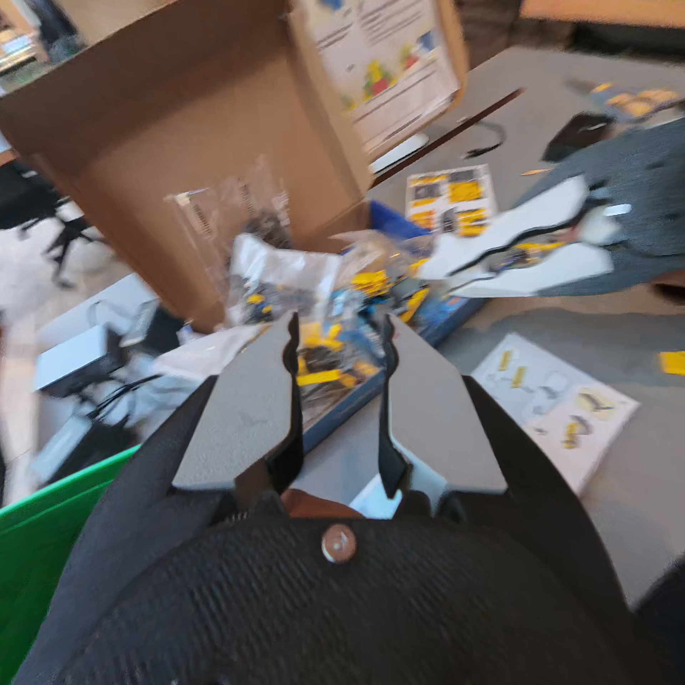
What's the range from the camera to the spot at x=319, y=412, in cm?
I'd estimate 31.7 centimeters.
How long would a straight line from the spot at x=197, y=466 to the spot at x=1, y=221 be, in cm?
Close to 221.2 centimeters.
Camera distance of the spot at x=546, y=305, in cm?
About 34.7 centimeters.
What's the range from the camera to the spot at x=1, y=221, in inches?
Around 55.6 inches.
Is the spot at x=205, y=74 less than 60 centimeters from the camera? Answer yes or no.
yes
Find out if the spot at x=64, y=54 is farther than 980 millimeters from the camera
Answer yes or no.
yes
